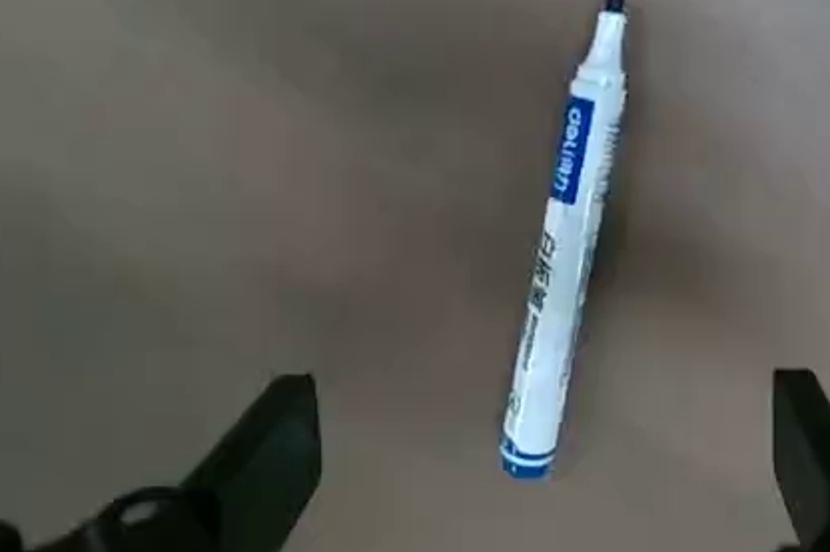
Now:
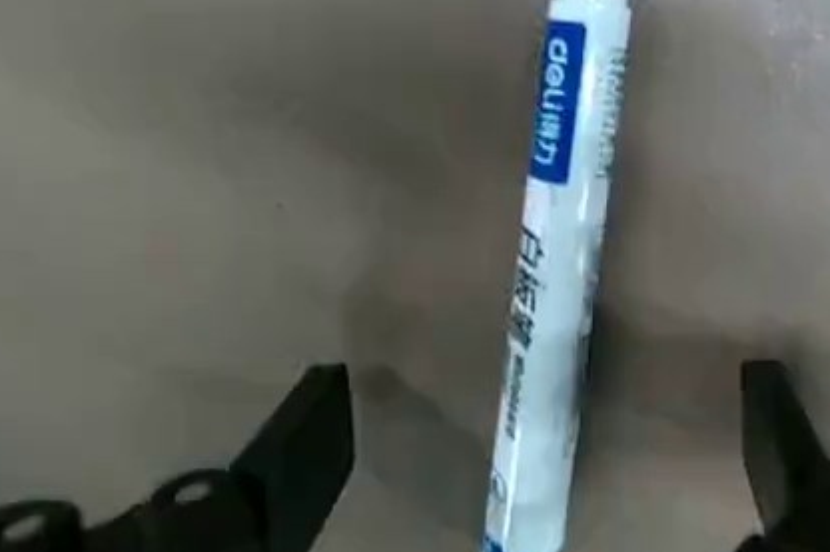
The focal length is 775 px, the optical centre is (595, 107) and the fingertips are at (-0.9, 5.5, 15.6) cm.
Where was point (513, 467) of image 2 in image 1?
[525, 390]
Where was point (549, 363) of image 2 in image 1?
[555, 321]
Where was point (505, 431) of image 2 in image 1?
[522, 365]
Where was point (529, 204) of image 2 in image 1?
[549, 214]
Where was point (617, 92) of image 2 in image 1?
[613, 144]
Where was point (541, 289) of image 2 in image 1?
[553, 273]
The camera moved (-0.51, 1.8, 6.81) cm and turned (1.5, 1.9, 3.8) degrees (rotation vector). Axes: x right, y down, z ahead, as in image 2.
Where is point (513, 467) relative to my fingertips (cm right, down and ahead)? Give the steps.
Match in image 1: (525, 390)
Lens distortion: small
With the camera's turn undone = (525, 390) rotated by (-1.5, -1.9, -3.8) degrees = (518, 419)
Disparity in y = 419 - 467 = -48 px
Pixels from centre = 419 - 107 = 312 px
Depth = (focal length * move down - pixels from centre * move ahead) / disparity = (775 * 1.8 - 312 * 6.81) / (-48) = (1395 - 2124.72) / (-48) = -729.72 / (-48) = 15.2 cm
Right of the camera = (x - centre x) * depth / focal length = (513 - 595) * 15.2 / 775 = -1.6 cm
Down from the camera = (y - centre y) * depth / focal length = (467 - 107) * 15.2 / 775 = 7.1 cm
Offset = (right, down, depth) - fingertips = (-1.6, 7.1, 15.2) - (-0.9, 5.5, 15.6) = (-0.7, 1.6, -0.4) cm
Between the fingers? maybe
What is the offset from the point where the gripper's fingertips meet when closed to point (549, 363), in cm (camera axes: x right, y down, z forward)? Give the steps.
Match in image 1: (555, 321)
Lens distortion: small
With the camera's turn undone = (555, 321) rotated by (-1.5, -1.9, -3.8) degrees = (544, 347)
Disparity in y = 347 - 363 = -16 px
Pixels from centre = 347 - 107 = 240 px
Depth = (focal length * move down - pixels from centre * move ahead) / disparity = (775 * 1.8 - 240 * 6.81) / (-16) = (1395 - 1634.4) / (-16) = -239.4 / (-16) = 15.0 cm
Right of the camera = (x - centre x) * depth / focal length = (549 - 595) * 15.0 / 775 = -0.9 cm
Down from the camera = (y - centre y) * depth / focal length = (363 - 107) * 15.0 / 775 = 5.0 cm
Offset = (right, down, depth) - fingertips = (-0.9, 5.0, 15.0) - (-0.9, 5.5, 15.6) = (0.0, -0.5, -0.6) cm
Between the fingers? yes
